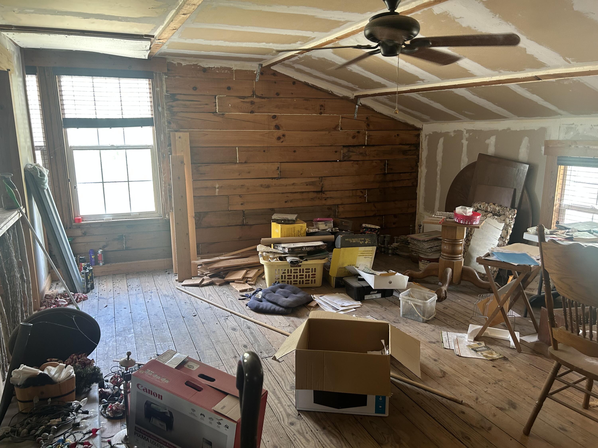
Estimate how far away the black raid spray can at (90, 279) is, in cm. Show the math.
Endpoints: (89, 265), (92, 290)
Physical size ≈ 24.3 cm
Size in pixels = √((92 - 89)² + (290 - 265)²) = 25 px
Focal length ≈ 450 px
Depth = focal length · physical size / size in pixels = 450 · 24.3 / 25 = 437.4 cm
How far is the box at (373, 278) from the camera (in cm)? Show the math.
Endpoints: (346, 269), (408, 277)
Physical size ≈ 59.1 cm
Size in pixels = √((408 - 346)² + (277 - 269)²) = 63 px
Depth = focal length · physical size / size in pixels = 450 · 59.1 / 63 = 422.1 cm
